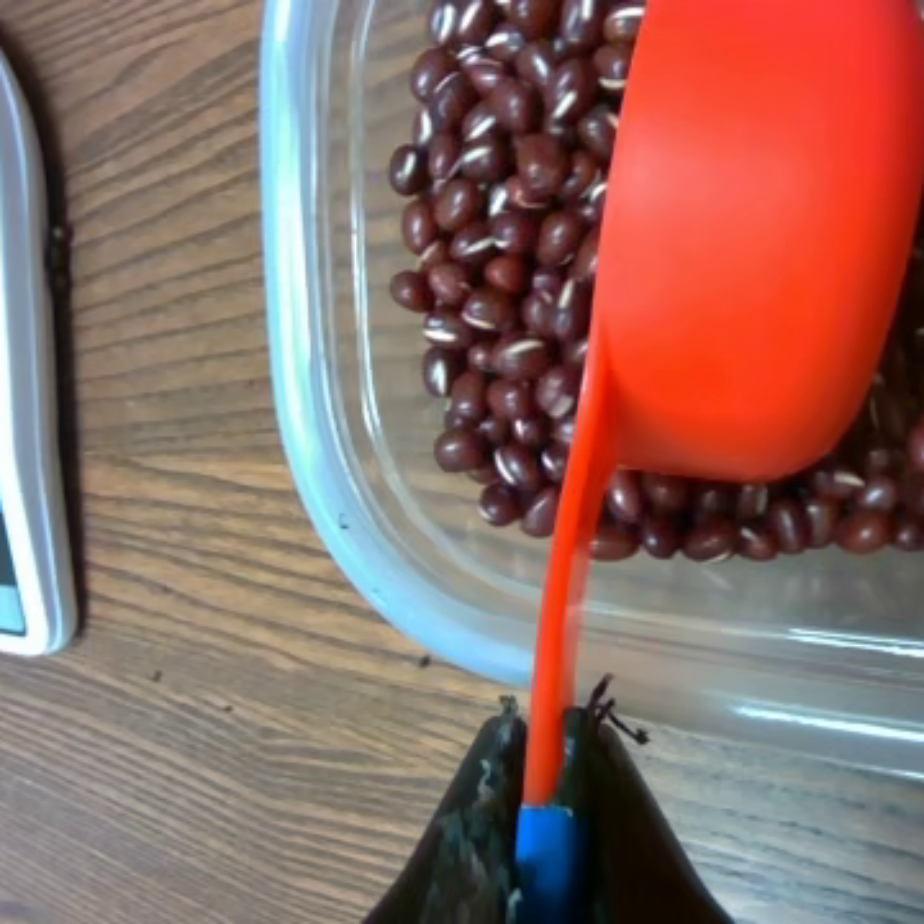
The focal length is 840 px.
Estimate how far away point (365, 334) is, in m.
0.113
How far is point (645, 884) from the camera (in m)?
0.059
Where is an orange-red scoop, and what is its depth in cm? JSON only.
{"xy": [773, 127], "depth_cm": 8.4}
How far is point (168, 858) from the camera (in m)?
0.253
